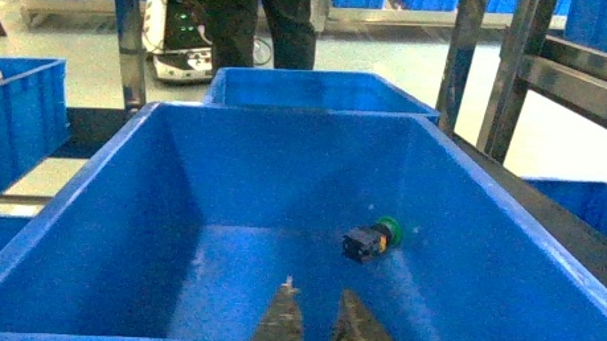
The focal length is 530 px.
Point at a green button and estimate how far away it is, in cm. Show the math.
Pixel: (373, 238)
Edges: (366, 226), (378, 257)
Apparent span = √((378 − 366)² + (257 − 226)²) = 33 px
Real span ≈ 4.1 cm
Distance from the camera = focal length × real span ÷ apparent span = 530 × 4.1 ÷ 33 = 65.8 cm
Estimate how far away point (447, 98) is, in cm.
109.1
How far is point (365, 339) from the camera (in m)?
0.08
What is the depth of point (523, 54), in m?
1.00
